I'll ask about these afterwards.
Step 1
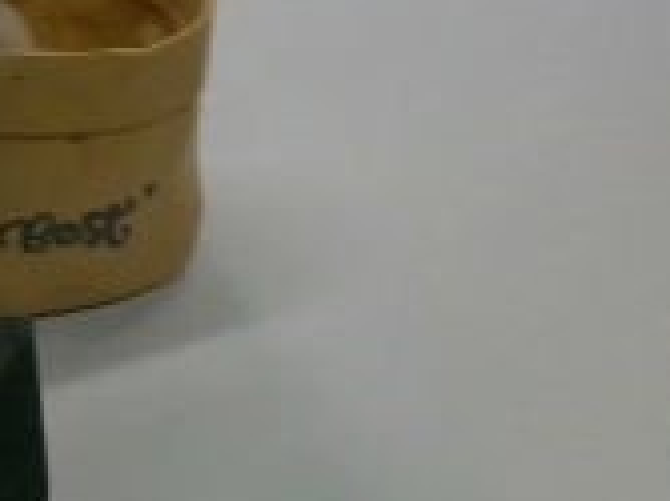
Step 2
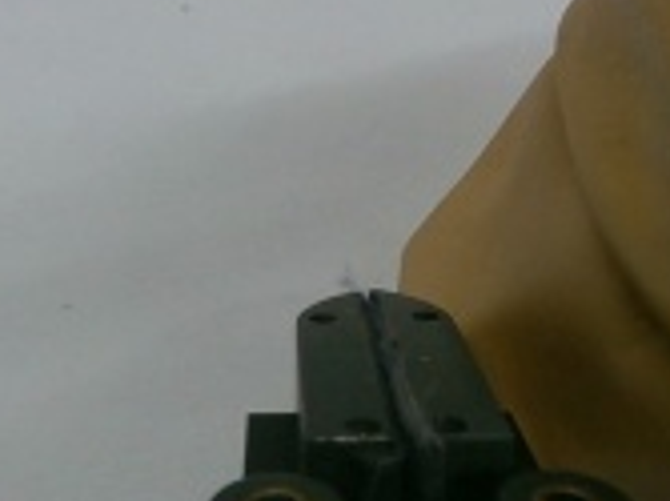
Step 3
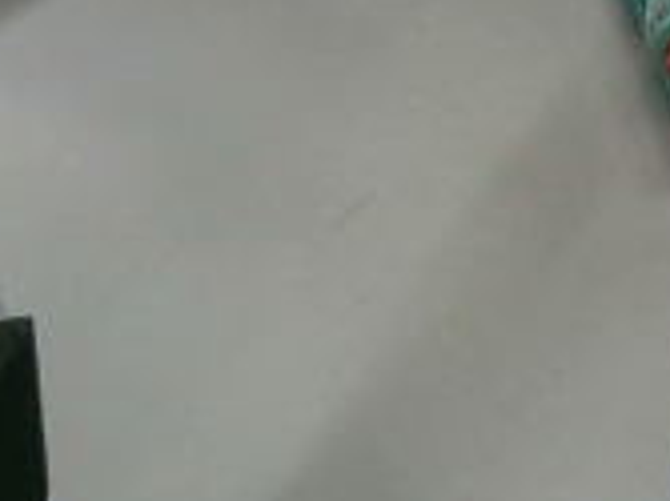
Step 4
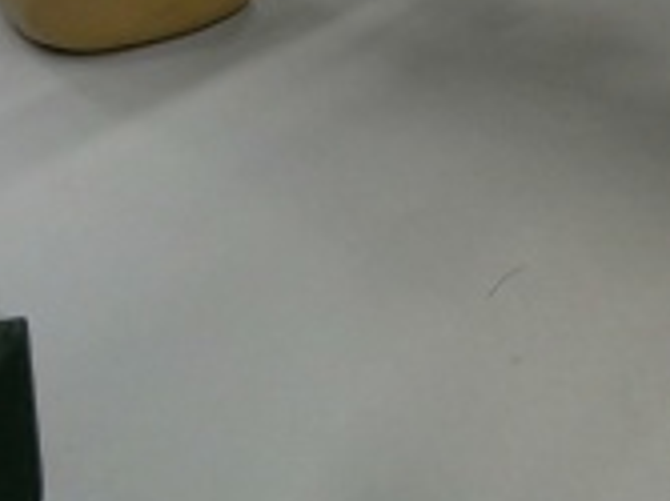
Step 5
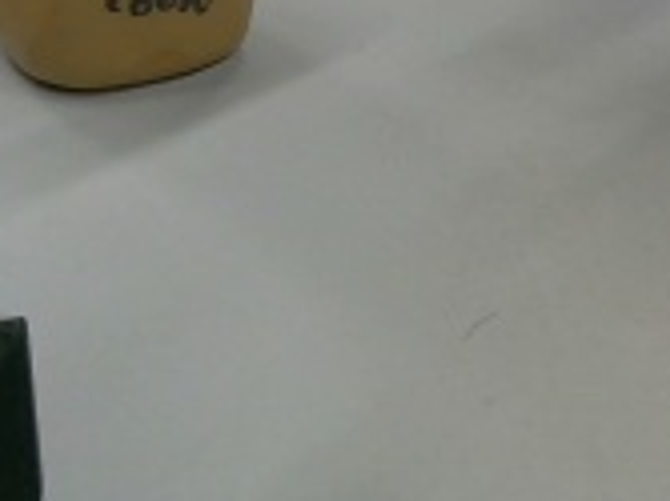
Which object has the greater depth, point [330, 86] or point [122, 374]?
point [330, 86]
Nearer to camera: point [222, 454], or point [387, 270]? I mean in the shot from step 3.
point [222, 454]
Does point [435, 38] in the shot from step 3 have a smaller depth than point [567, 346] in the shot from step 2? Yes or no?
no
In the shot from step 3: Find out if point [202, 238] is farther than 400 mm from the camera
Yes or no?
no
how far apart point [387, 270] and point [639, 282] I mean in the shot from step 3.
57 mm
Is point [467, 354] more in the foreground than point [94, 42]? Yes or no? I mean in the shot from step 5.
yes
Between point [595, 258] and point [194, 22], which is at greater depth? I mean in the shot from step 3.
point [194, 22]
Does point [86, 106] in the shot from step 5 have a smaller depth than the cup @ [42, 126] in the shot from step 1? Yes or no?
no
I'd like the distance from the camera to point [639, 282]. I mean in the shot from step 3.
196 mm
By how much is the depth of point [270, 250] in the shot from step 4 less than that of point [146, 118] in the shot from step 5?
51 mm
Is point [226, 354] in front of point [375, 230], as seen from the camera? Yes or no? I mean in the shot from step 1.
yes
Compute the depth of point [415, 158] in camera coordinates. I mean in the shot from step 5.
267 mm
